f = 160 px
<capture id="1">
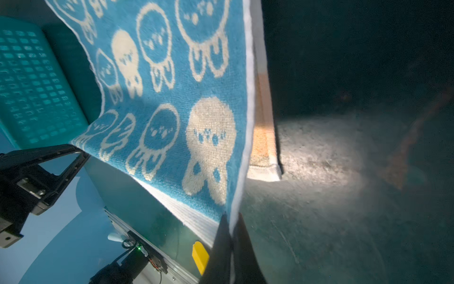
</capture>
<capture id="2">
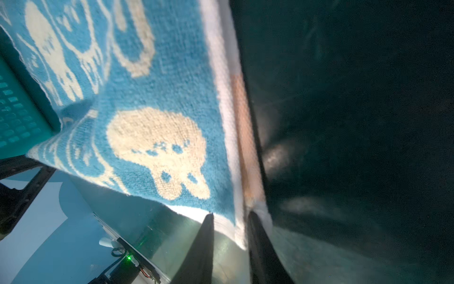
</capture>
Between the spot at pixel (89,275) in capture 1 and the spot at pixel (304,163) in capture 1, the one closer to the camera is the spot at pixel (304,163) in capture 1.
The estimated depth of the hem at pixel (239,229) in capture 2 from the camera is 9.4 cm.
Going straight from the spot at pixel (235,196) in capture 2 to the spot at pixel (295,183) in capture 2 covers 3.1 cm.
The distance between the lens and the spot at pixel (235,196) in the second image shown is 8.3 cm.
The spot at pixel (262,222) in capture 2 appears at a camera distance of 8.7 cm.
